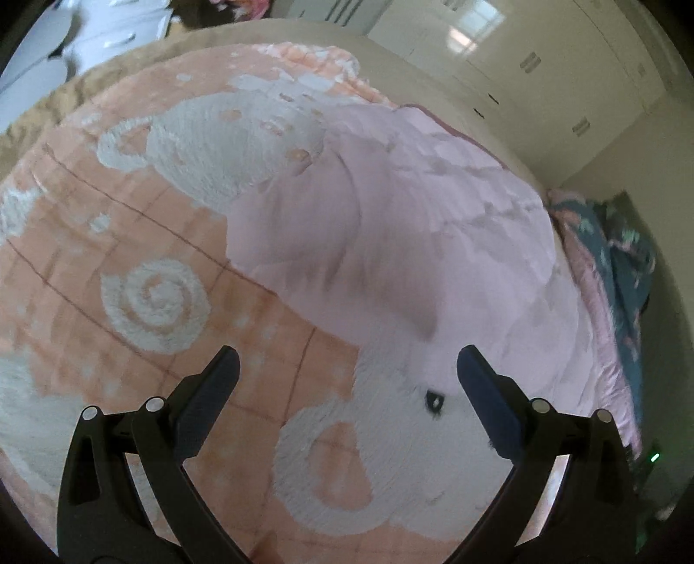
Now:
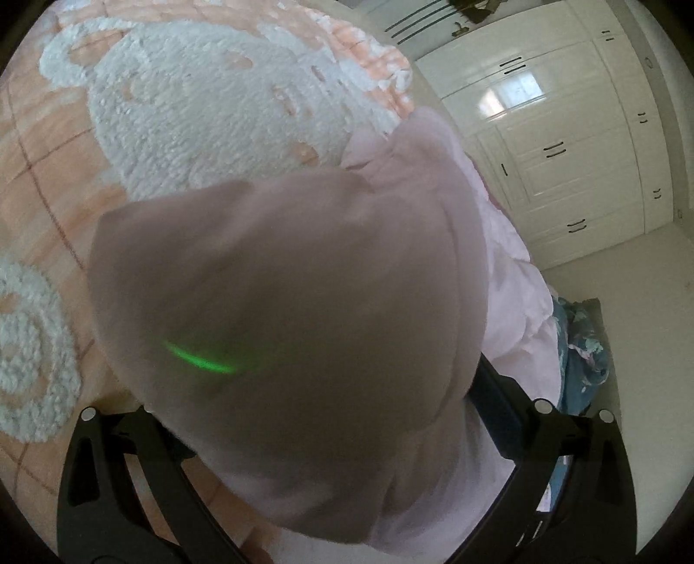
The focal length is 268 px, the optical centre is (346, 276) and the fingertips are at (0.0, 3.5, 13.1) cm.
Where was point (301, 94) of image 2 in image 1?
[281, 118]
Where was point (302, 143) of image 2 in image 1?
[296, 149]
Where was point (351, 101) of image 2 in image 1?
[318, 105]
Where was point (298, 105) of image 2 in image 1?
[282, 126]
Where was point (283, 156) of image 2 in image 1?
[287, 162]
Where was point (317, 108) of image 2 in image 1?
[296, 122]
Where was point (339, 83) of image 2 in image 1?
[304, 96]
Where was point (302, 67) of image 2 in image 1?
[274, 98]
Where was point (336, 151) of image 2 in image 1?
[319, 145]
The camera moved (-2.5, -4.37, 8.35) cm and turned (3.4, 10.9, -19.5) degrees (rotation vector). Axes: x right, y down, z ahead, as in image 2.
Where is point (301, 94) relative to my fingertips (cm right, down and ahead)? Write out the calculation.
Match in image 1: (281, 118)
Lens distortion: too large to triangulate
Depth by eye ~ 17.1 cm
Right of the camera ~ -3.5 cm
Down from the camera ~ -14.2 cm
Offset = (right, down, depth) - fingertips = (-3.5, -14.2, 17.1) - (0.0, 3.5, 13.1) = (-3.5, -17.7, 4.0) cm
Between the fingers? no
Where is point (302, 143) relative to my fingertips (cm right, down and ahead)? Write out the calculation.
Match in image 1: (296, 149)
Lens distortion: too large to triangulate
Depth by eye ~ 16.2 cm
Right of the camera ~ -2.9 cm
Down from the camera ~ -8.9 cm
Offset = (right, down, depth) - fingertips = (-2.9, -8.9, 16.2) - (0.0, 3.5, 13.1) = (-2.9, -12.4, 3.1) cm
Between the fingers? no
